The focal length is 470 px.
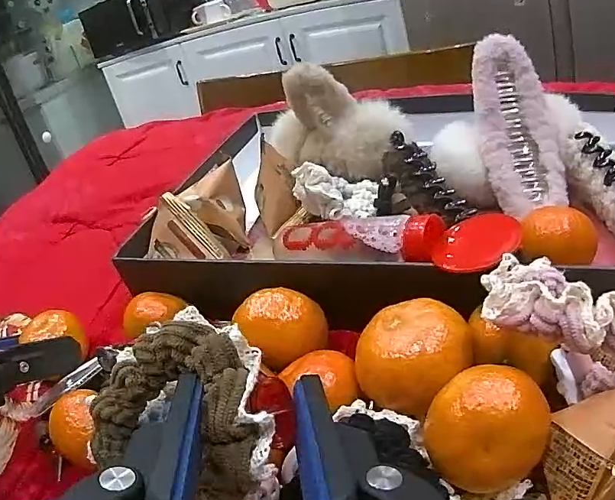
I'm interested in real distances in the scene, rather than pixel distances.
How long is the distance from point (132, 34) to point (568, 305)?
1.971 metres

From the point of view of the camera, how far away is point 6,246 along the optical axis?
1.307 ft

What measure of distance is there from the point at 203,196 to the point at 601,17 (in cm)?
115.8

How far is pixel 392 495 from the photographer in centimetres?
7.3

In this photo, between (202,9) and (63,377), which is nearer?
(63,377)

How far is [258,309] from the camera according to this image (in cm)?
19.2

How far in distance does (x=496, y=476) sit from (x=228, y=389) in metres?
0.081

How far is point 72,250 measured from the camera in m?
0.353

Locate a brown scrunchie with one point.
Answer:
(171,377)

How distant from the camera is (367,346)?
0.521 feet

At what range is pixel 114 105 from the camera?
81.85 inches

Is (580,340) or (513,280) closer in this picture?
(580,340)

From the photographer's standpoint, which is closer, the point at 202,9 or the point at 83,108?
the point at 202,9

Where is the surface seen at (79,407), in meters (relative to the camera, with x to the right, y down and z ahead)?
(-0.088, 0.062, 0.161)

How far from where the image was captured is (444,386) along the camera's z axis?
0.441 feet

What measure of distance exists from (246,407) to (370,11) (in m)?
1.608

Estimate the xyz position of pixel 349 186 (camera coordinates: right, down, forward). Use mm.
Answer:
(26, -38, 284)

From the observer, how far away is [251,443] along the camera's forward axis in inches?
4.58
